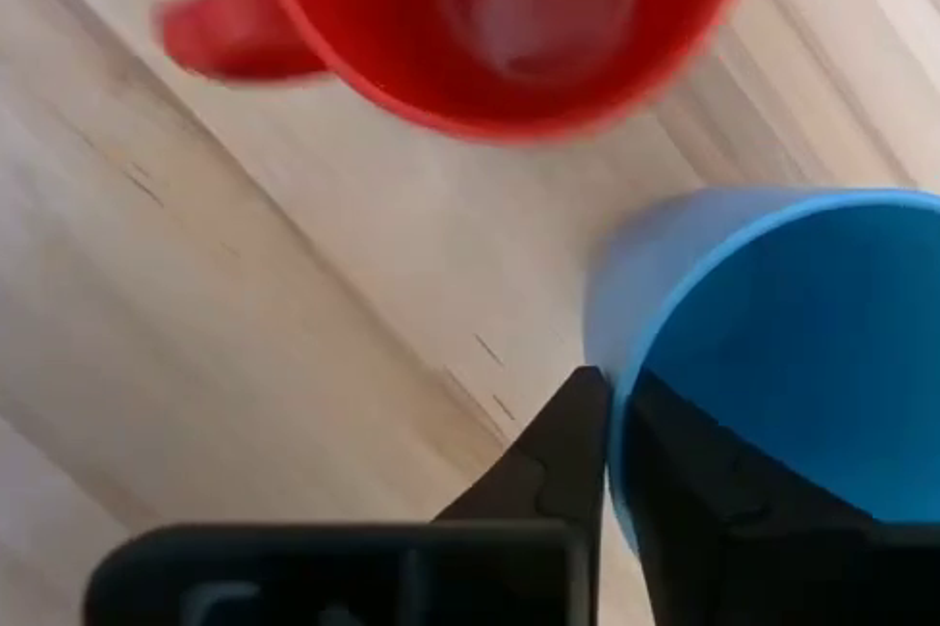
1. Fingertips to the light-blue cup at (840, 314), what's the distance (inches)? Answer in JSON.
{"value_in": 2.9}
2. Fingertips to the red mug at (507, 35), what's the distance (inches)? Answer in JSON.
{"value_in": 5.2}
